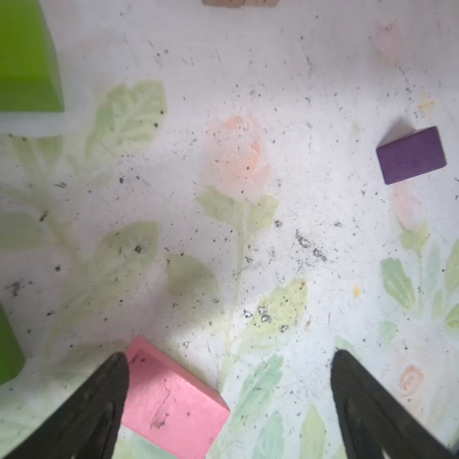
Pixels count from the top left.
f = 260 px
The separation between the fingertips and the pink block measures 0.05 metres.
